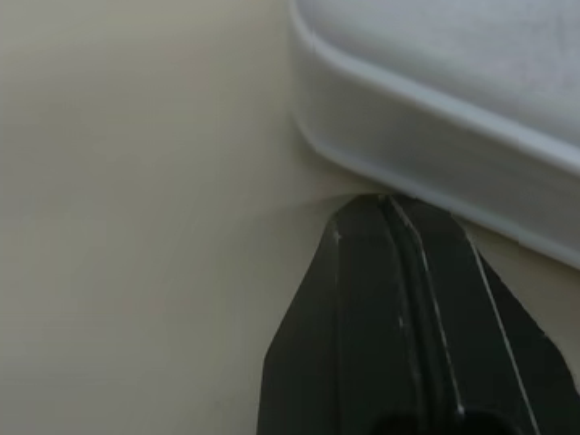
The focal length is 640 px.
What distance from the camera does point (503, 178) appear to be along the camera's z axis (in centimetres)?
8.1

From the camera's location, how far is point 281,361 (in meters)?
0.067

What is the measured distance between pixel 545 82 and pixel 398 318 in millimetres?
34

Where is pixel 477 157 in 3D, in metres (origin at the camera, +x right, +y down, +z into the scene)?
(0.024, -0.008, 0.080)

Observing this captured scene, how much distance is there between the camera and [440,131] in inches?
3.13

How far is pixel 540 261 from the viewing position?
0.326ft

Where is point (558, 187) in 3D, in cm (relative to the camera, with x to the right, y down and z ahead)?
(3.3, -0.4, 7.7)

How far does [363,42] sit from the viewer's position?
3.06 inches

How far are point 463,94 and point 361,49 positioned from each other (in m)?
0.014

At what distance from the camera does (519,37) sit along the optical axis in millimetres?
76

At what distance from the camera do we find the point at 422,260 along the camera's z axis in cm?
6.9

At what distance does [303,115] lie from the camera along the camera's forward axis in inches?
3.70

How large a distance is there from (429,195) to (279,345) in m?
0.036

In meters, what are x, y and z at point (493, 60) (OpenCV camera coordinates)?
(0.025, -0.019, 0.075)

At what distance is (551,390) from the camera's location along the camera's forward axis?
59 mm

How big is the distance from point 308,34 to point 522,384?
49 mm
